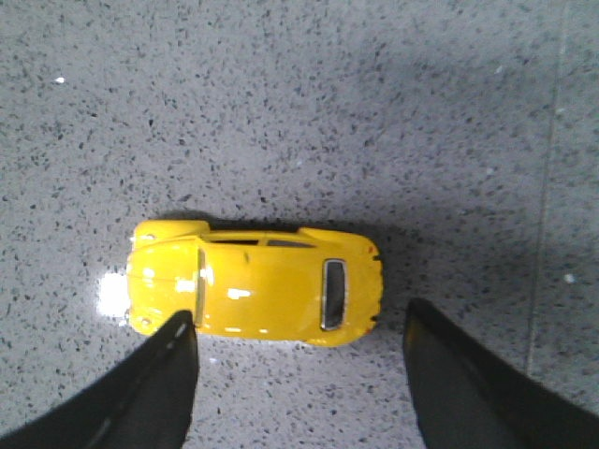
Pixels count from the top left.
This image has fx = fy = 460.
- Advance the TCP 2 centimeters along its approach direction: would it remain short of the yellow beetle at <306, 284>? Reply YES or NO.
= YES
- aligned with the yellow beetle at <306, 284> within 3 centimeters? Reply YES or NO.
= YES
